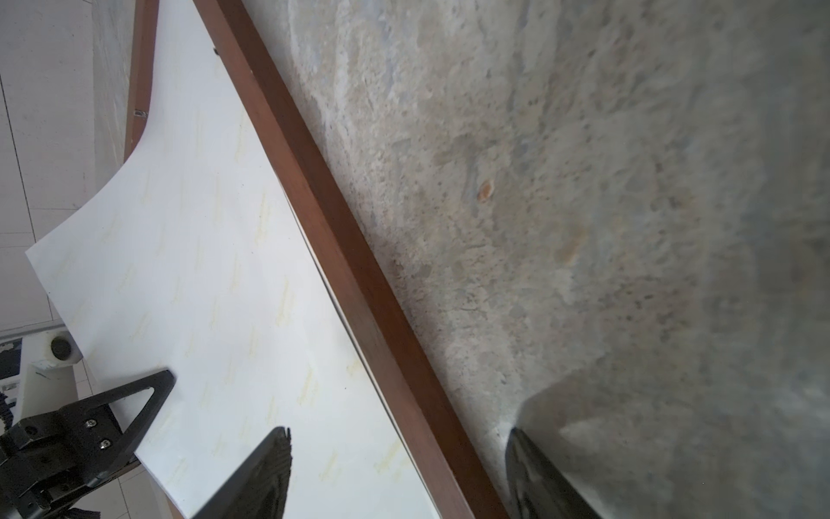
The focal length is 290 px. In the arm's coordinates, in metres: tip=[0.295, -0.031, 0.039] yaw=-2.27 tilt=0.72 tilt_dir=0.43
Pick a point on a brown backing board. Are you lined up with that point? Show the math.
Brown backing board: at (333, 242)
Where the gripper would land if lowered vertically: (437, 408)
Offset right in the image ~ -0.045 m
Offset up in the image ~ 0.059 m
Image right, in the arm's axes = (cos(yaw), sin(yaw)) = (cos(-2.27), sin(-2.27)) = (-0.644, -0.765)
Image up, in the arm's axes = (-sin(yaw), cos(yaw)) = (0.765, -0.644)
Move = offset right * image right + offset up * image up = -0.045 * (-0.644, -0.765) + 0.059 * (0.765, -0.644) = (0.074, -0.004) m
Goal = tip + move = (0.295, -0.031) + (0.074, -0.004) = (0.369, -0.035) m
Distance to move = sqrt(0.074**2 + (-0.004)**2) = 0.074 m
Lined up (within 0.02 m)? 0.074 >= 0.02, so no
